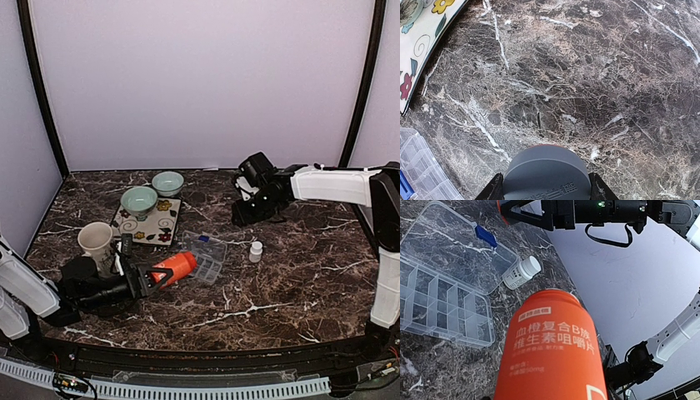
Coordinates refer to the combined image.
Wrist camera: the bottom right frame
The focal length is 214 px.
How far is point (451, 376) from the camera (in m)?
0.178
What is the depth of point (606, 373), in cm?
54.3
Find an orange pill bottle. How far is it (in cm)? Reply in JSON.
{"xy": [550, 372], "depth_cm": 7.7}
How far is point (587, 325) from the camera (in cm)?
10.9
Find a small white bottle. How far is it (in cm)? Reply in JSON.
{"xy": [523, 271], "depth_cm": 32.8}
